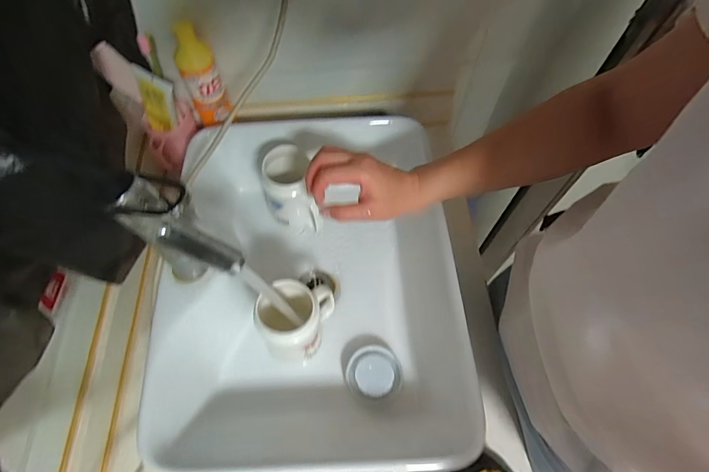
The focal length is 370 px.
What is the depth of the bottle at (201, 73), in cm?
60.2
